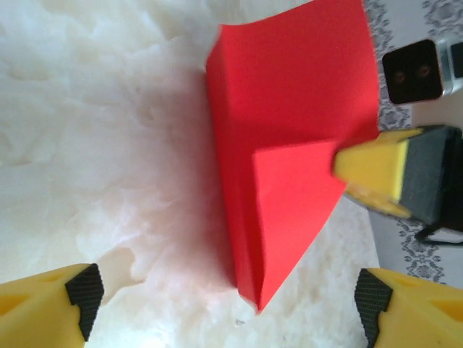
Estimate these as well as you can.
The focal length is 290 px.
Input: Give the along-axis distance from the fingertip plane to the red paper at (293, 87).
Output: ~12.5 cm
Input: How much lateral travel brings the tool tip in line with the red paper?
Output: 4.2 cm right
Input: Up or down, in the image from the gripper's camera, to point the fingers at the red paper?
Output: up
